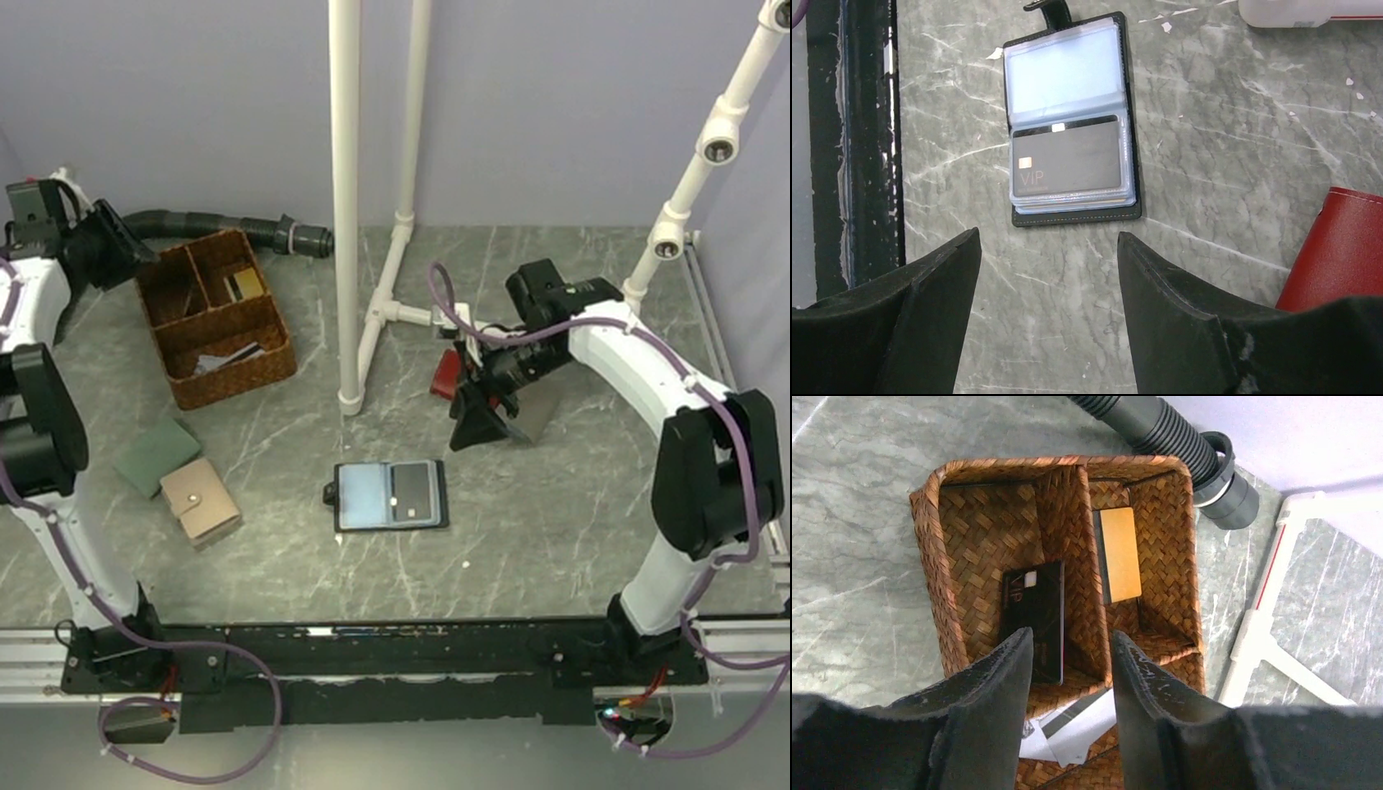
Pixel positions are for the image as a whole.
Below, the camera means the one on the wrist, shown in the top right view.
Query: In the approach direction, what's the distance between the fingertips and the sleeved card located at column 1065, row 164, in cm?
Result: Around 10.9 cm forward.
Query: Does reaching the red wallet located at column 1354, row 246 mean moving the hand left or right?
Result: Right for the red wallet located at column 1354, row 246.
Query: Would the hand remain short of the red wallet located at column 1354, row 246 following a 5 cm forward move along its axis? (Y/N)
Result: N
